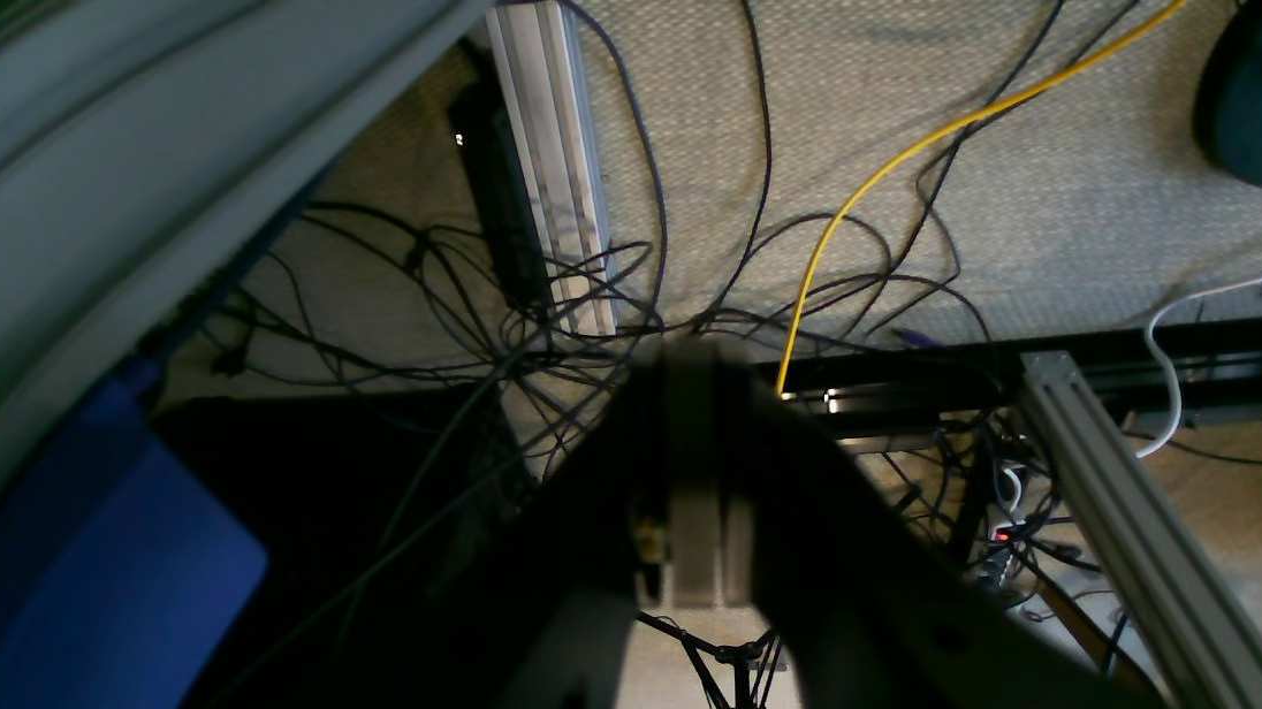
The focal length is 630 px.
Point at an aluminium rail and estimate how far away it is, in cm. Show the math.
Location: (1134, 554)
Edges: (1135, 626), (1219, 573)
Size in the image = √((1219 − 1135)² + (626 − 573)²) = 99 px
Real size ≈ 8.7 cm
Depth = focal length × real size ÷ size in the image = 630 × 8.7 ÷ 99 = 55.4 cm
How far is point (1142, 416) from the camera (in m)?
0.78
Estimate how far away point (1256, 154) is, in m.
0.59
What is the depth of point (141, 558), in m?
0.12
